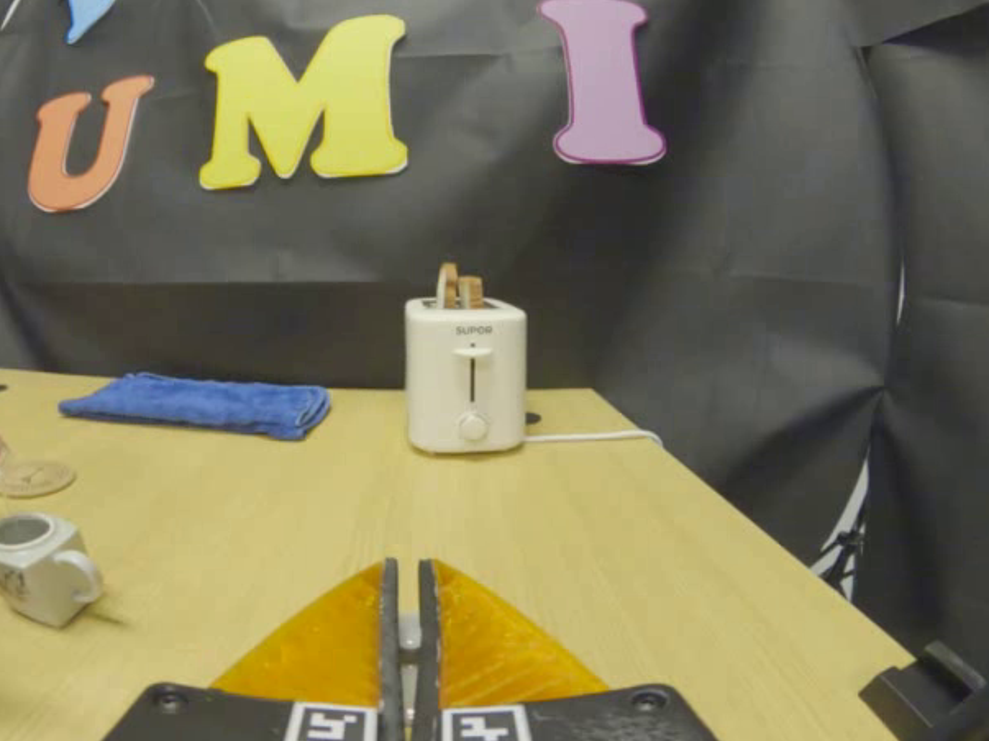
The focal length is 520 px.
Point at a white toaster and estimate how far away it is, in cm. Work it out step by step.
Position in the image: (466, 374)
Edge pixels: (407, 375), (524, 375)
Apparent size = 524 - 407 = 117 px
Real size ≈ 11.4 cm
Depth = focal length × real size / apparent size = 520 × 11.4 / 117 = 50.7 cm
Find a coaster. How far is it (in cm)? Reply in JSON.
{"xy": [30, 481], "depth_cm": 36.7}
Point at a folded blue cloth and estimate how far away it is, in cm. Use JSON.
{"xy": [199, 404], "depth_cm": 60.5}
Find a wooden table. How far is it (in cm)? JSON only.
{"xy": [510, 551], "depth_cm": 31.7}
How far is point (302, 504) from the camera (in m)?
0.402
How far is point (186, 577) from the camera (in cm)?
27.3
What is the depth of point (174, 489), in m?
0.409
